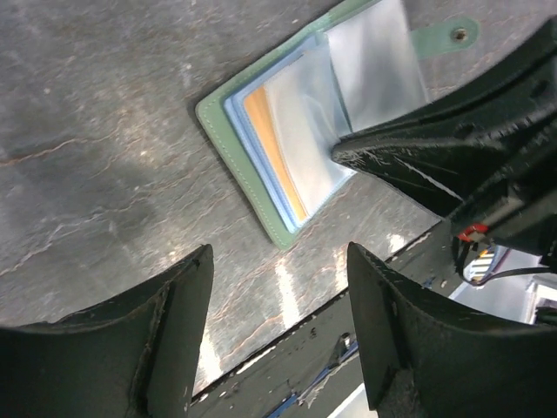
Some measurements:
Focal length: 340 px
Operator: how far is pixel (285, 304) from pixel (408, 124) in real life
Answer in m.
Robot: 0.142
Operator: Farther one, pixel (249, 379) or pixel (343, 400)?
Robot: pixel (343, 400)
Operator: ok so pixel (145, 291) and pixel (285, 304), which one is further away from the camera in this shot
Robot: pixel (285, 304)
